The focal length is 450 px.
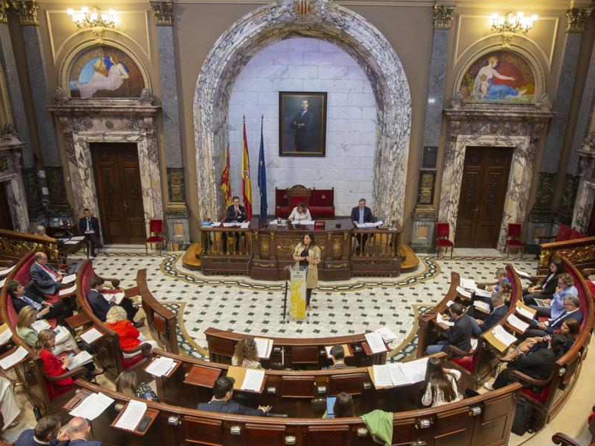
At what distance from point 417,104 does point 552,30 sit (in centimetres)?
359

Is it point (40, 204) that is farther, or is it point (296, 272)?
point (40, 204)

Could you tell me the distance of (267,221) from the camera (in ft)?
39.6

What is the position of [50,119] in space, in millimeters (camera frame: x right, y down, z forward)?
(-6252, -2611, 11704)

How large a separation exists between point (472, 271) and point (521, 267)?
1.30m

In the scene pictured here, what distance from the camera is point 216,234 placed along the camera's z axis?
10784 mm

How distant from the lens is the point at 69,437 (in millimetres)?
4056

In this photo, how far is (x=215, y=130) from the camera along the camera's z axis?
39.8 ft

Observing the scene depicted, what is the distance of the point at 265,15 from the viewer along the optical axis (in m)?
11.2

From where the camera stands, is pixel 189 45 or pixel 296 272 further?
pixel 189 45

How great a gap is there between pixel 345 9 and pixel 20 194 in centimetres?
911

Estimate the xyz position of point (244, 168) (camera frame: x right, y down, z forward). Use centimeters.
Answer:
(-142, -144, 1231)

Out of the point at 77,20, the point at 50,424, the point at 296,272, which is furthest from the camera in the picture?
the point at 77,20

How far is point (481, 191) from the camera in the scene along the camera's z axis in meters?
12.4

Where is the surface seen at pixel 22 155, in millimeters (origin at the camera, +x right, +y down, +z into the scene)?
(-6878, -1677, 11472)

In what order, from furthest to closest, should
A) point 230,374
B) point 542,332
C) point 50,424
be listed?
point 542,332 → point 230,374 → point 50,424

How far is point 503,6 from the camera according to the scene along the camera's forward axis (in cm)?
1122

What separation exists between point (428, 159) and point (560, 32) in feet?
14.0

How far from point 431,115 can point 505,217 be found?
11.6 feet

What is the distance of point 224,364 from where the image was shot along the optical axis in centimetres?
558

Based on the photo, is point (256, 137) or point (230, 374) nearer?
point (230, 374)

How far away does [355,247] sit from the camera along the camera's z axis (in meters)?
10.8

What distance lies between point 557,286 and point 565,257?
1433 mm
